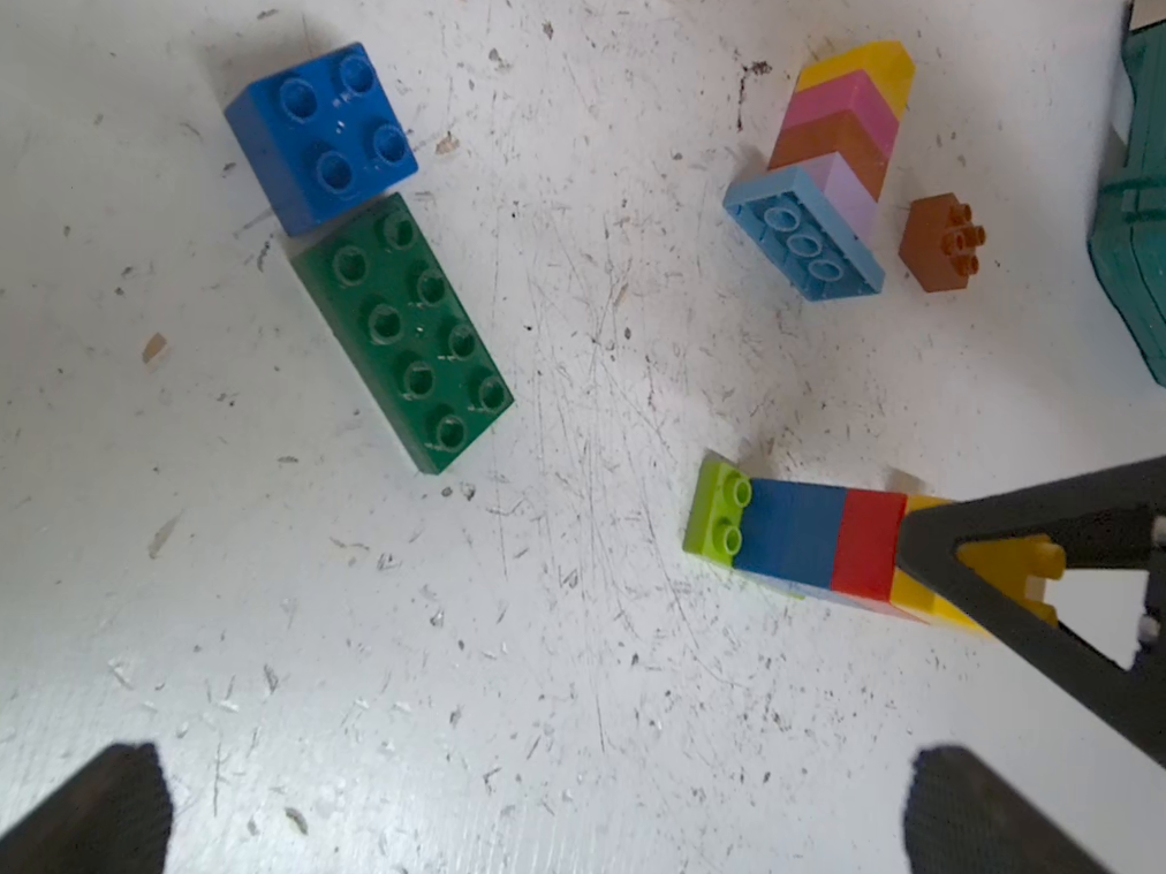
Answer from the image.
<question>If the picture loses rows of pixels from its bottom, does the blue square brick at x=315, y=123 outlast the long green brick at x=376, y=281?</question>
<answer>Yes.</answer>
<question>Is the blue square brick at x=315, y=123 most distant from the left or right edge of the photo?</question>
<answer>Right.</answer>
